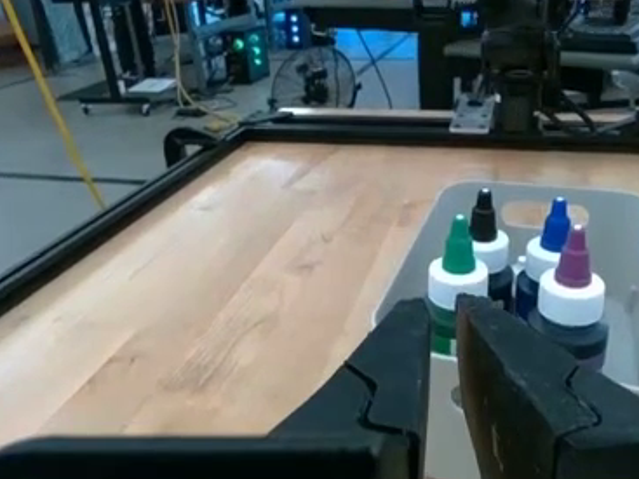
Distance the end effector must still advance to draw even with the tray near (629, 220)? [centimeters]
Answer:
The approach depth from the fingertips to the tray near (629, 220) is about 24.7cm.
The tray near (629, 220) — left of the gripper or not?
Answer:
No.
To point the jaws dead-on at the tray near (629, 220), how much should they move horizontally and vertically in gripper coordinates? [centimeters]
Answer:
Aligning the claw with the tray near (629, 220) in the gripper's frame takes 14.9cm to the right and 7.6cm down.
